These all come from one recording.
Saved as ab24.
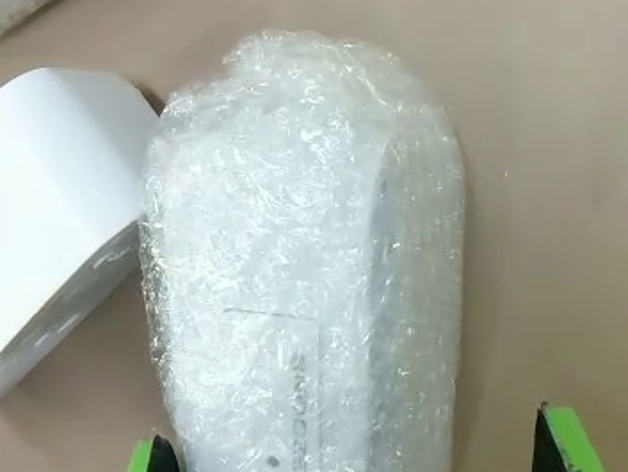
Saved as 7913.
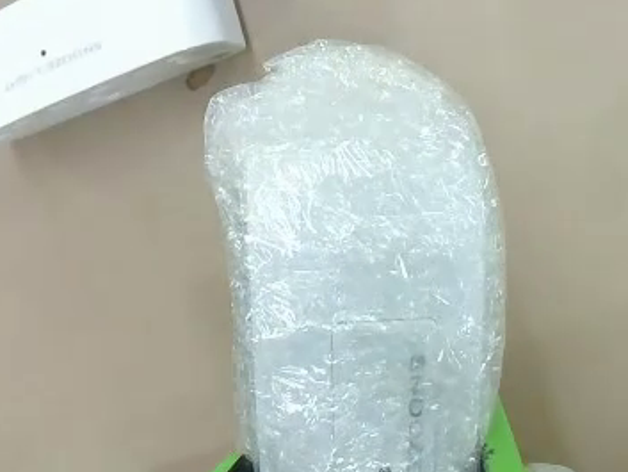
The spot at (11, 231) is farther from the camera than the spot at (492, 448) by 20.8 centimeters.
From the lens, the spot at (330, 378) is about 11.9 centimeters away.
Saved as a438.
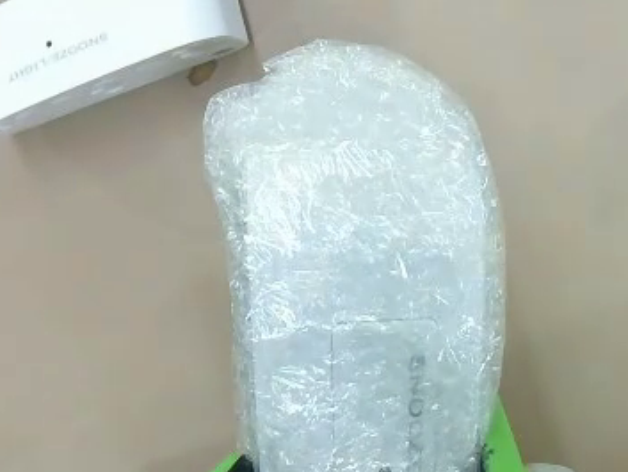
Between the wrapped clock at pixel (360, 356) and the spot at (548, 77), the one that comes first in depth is the wrapped clock at pixel (360, 356).
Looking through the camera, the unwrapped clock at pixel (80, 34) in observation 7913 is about 23.0 centimeters away.
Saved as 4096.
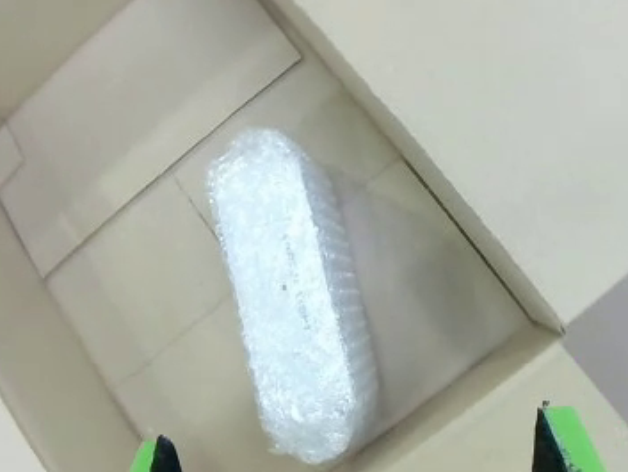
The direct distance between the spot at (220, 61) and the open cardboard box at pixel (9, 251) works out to 19.7 centimeters.
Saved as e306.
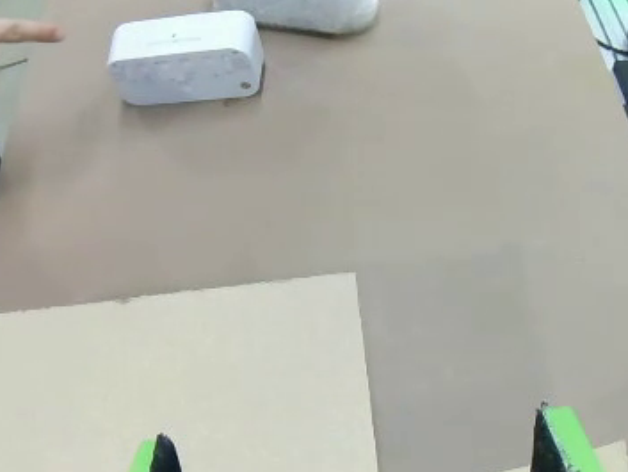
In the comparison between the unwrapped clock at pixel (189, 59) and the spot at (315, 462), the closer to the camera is the spot at (315, 462).
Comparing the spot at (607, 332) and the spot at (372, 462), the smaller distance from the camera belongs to the spot at (372, 462).
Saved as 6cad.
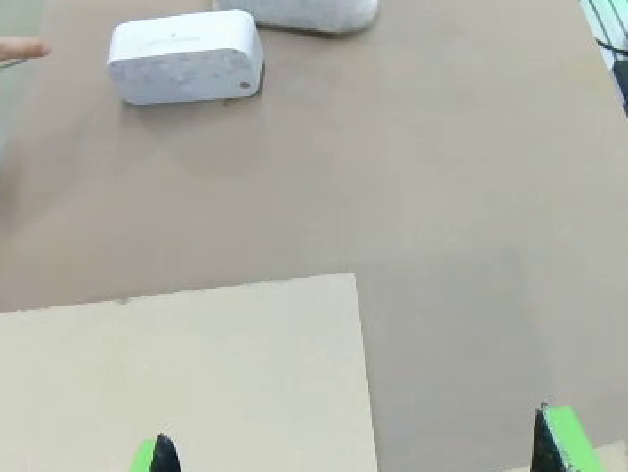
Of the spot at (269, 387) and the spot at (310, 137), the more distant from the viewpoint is the spot at (310, 137).
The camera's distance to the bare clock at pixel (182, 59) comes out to 53.9 centimeters.
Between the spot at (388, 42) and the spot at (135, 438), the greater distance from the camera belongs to the spot at (388, 42).
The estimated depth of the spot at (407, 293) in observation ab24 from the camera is 11.6 centimeters.
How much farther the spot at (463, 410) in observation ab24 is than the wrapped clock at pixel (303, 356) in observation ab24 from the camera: 8.4 centimeters.
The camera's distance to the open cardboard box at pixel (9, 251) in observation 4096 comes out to 41.8 centimeters.
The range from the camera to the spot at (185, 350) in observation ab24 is 12.4 centimeters.
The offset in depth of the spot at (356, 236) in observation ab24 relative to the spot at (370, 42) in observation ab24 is -7.7 centimeters.
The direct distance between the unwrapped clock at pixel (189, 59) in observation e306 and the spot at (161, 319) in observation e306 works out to 26.4 centimeters.
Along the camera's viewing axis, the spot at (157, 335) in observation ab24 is 12.8 centimeters out.
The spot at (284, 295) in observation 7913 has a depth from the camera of 11.8 centimeters.
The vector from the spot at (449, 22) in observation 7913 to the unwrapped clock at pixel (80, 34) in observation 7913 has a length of 16.1 centimeters.
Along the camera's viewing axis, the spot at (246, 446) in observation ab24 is 12.2 centimeters out.
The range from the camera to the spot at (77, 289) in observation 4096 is 42.7 centimeters.
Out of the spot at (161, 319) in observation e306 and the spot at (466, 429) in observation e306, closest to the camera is the spot at (161, 319) in observation e306.
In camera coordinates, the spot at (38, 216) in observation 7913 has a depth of 32.5 centimeters.
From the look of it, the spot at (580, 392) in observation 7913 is 30.6 centimeters from the camera.
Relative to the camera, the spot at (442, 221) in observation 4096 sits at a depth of 37.0 centimeters.
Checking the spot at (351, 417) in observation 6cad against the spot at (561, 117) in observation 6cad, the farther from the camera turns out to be the spot at (561, 117) in observation 6cad.
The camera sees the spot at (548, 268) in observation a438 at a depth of 29.8 centimeters.
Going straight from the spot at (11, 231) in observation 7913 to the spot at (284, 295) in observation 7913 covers 26.6 centimeters.
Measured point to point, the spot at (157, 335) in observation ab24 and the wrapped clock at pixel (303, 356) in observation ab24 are 3.2 centimeters apart.
